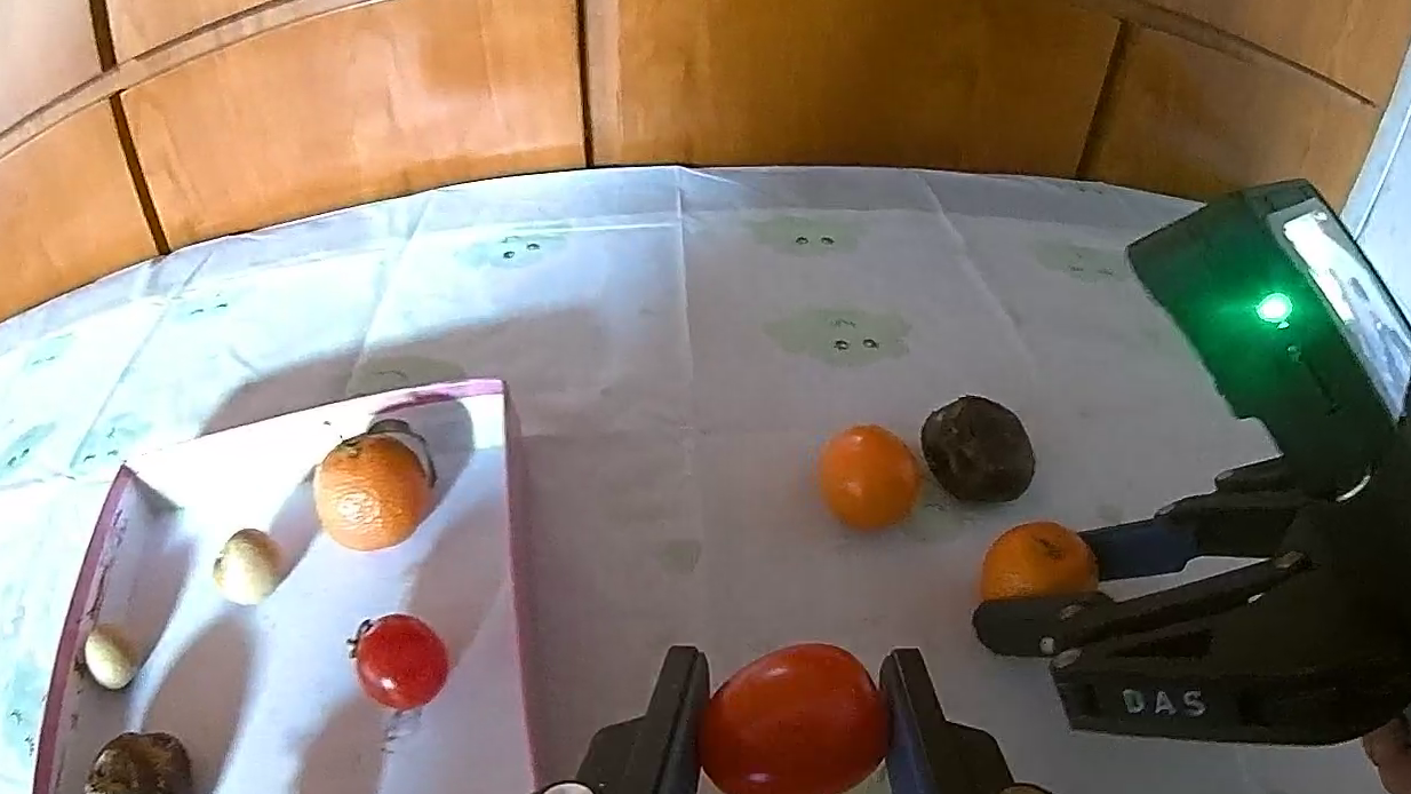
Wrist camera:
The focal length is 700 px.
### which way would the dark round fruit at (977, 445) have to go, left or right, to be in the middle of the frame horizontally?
left

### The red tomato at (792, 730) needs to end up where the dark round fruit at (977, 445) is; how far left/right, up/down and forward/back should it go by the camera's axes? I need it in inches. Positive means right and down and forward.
(2.8, -2.0, 6.3)

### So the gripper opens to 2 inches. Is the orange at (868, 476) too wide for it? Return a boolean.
False

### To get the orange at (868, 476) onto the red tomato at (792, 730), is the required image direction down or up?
down

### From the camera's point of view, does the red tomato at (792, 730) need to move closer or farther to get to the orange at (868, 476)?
farther

